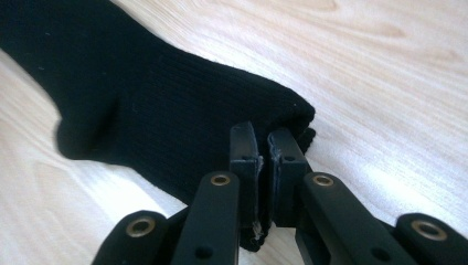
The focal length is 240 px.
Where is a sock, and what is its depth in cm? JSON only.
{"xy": [151, 103], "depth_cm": 14.3}
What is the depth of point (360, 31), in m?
0.169
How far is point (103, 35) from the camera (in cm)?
18.3
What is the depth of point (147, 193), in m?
0.148
